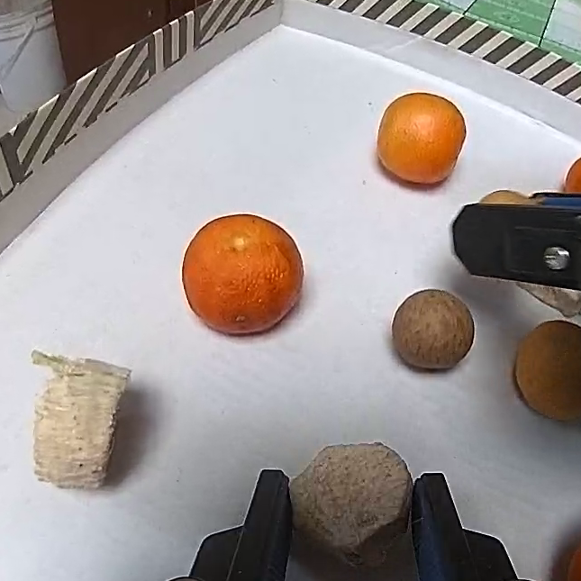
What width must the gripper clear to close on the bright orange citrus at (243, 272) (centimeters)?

3.1 cm

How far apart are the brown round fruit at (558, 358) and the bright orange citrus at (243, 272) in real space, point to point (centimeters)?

8.5 cm

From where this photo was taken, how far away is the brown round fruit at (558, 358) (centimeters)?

14.2 cm

